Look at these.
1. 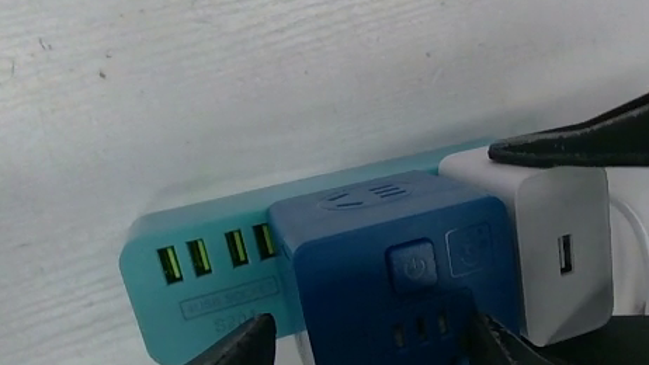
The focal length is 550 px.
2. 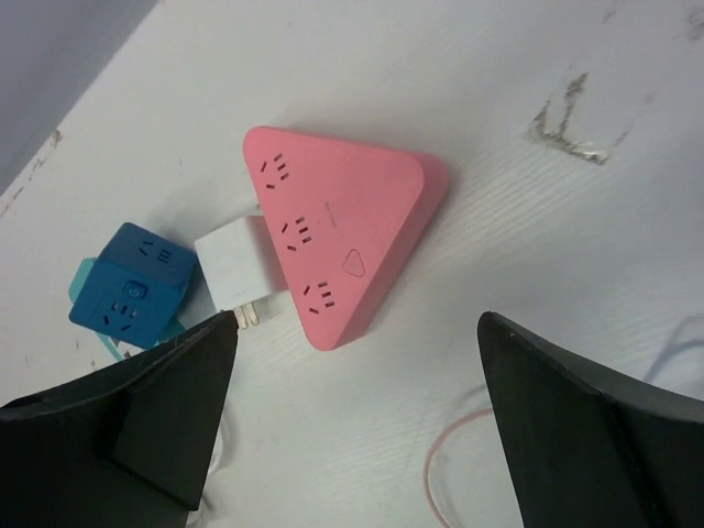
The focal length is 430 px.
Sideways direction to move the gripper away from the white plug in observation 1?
Left.
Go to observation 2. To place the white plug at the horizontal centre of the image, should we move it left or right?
Right.
